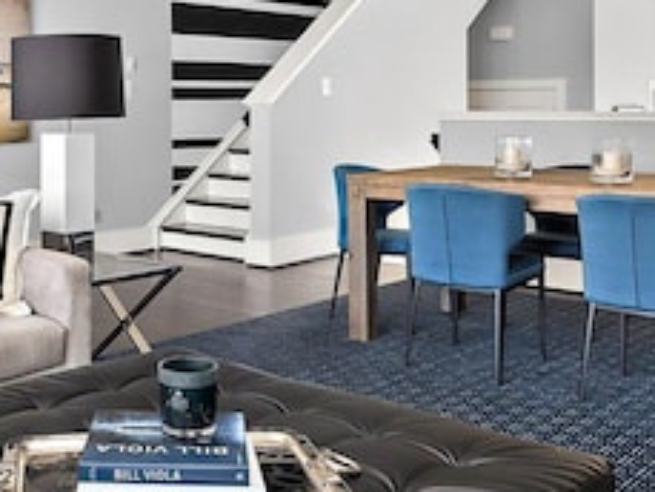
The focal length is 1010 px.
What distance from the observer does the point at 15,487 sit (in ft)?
5.21

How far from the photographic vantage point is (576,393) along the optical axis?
4.10m

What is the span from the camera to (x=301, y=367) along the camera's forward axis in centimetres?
437

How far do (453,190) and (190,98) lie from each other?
13.1 ft

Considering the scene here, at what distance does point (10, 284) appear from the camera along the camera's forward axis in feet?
10.3

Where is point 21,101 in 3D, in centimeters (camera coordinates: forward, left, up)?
(376, 119, 56)

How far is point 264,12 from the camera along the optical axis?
8.50 m

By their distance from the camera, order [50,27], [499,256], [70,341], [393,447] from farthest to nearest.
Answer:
[50,27]
[499,256]
[70,341]
[393,447]

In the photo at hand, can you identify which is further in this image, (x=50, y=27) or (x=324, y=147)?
(x=324, y=147)

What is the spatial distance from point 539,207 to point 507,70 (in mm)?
5773

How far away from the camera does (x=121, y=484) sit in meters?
1.53

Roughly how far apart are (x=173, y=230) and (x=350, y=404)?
5.61 meters

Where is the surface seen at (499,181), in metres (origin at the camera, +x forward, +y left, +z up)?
(4.78, -0.74, 0.30)

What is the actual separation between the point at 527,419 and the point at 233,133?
183 inches

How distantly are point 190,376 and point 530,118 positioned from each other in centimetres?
495

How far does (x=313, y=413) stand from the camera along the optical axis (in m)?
2.10

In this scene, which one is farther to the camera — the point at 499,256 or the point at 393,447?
the point at 499,256

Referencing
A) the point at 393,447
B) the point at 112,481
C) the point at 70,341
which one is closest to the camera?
the point at 112,481

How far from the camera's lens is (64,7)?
21.0 ft

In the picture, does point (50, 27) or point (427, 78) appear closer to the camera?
point (50, 27)

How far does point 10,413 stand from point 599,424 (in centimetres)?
233

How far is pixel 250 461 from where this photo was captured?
1626 millimetres

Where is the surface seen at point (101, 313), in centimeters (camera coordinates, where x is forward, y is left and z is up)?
(523, 120, -36)
